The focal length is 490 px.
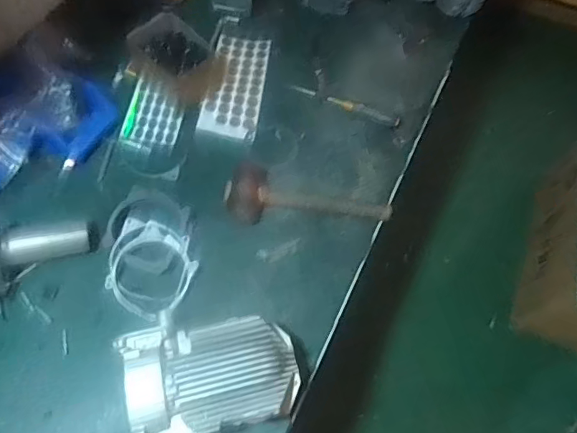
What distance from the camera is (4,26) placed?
86.2 centimetres

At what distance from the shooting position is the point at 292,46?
987 millimetres

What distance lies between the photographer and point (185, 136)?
2.911ft

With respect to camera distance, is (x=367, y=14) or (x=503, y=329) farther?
(x=503, y=329)

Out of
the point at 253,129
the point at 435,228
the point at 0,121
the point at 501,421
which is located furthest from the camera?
the point at 435,228

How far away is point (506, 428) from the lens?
1.411 meters

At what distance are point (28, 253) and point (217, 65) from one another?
0.493m

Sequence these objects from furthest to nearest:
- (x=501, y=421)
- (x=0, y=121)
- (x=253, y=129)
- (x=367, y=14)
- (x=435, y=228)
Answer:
(x=435, y=228)
(x=501, y=421)
(x=367, y=14)
(x=253, y=129)
(x=0, y=121)

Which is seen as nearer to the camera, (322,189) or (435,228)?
(322,189)

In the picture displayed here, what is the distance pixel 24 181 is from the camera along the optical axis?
2.661 ft

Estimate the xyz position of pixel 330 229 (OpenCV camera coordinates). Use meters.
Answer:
(0.072, 0.021, 0.831)

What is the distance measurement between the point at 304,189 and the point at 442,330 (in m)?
0.909

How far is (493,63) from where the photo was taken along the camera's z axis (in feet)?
6.719

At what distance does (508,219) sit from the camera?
1.555 metres

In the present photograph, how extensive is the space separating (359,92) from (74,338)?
659 millimetres

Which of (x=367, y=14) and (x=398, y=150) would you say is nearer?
(x=398, y=150)

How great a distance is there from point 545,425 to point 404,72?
1.114m

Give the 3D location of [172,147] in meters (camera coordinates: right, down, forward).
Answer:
(-0.206, -0.123, 0.873)

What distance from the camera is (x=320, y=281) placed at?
2.626ft

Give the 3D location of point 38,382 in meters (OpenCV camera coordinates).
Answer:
(-0.344, 0.227, 0.701)

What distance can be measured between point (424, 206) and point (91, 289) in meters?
1.142

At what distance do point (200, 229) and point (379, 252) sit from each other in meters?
0.915

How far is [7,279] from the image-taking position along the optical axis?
2.455 feet
